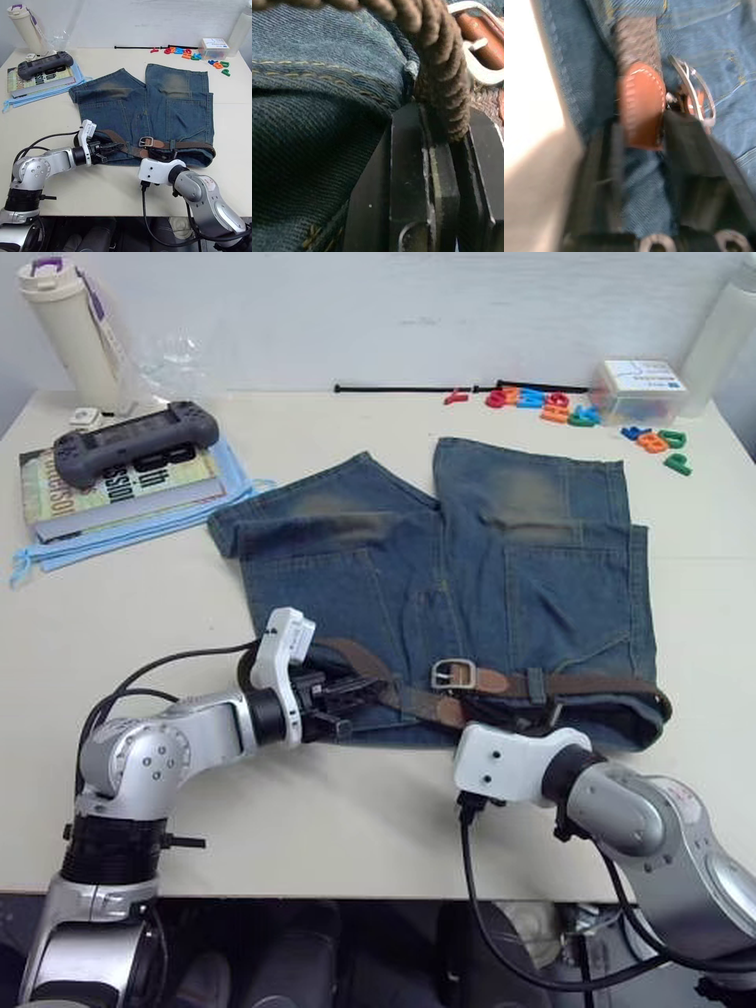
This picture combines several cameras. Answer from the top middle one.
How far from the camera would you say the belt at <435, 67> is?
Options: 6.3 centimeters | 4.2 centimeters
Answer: 6.3 centimeters
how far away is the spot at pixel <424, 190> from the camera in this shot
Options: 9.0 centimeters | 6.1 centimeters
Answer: 6.1 centimeters
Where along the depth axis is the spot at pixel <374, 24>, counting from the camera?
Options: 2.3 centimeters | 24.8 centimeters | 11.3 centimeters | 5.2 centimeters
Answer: 11.3 centimeters
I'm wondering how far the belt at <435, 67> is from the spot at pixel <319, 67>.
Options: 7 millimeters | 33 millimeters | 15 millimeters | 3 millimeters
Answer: 33 millimeters
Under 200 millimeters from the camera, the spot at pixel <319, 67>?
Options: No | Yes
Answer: Yes
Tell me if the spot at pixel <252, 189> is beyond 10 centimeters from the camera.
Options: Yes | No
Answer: No
